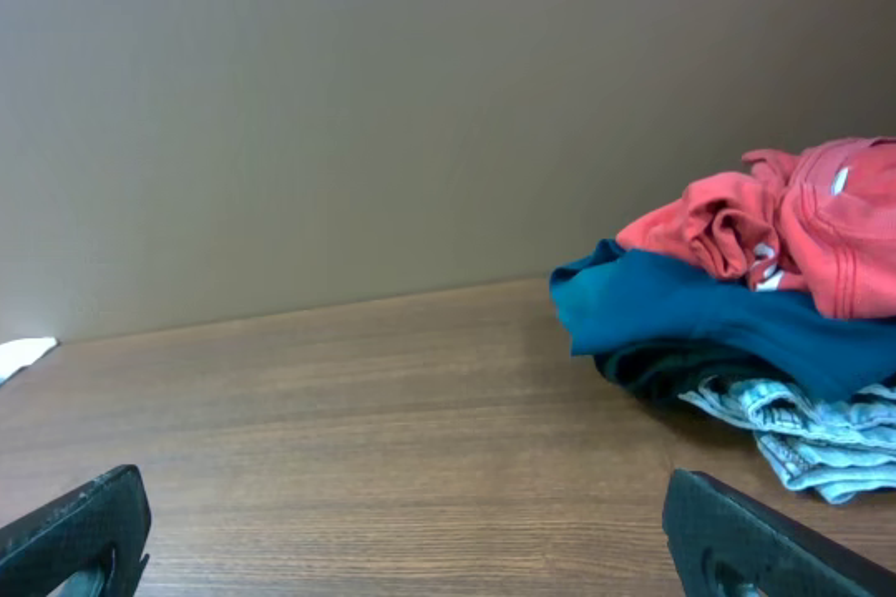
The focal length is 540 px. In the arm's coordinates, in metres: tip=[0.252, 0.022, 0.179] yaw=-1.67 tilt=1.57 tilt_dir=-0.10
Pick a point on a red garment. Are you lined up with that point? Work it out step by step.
Red garment: at (827, 224)
Where the gripper would land if it went straight down: below the picture
Gap right in the picture ≈ 0.224 m
Gap up in the picture ≈ 0.225 m
Picture right, in the arm's axes = (cos(yaw), sin(yaw)) = (cos(-1.67), sin(-1.67)) = (-0.099, -0.995)
Picture up, in the arm's axes = (-sin(yaw), cos(yaw)) = (0.995, -0.099)
Move = gap right · picture right + gap up · picture up = 0.224 · (-0.099, -0.995) + 0.225 · (0.995, -0.099) = (0.202, -0.245) m
Target = tip + move = (0.252, 0.022) + (0.202, -0.245) = (0.454, -0.223) m
Length of the move = √(0.202² + (-0.245)²) = 0.318 m
Lined up (within 0.02 m)? 0.318 ≥ 0.02, so no
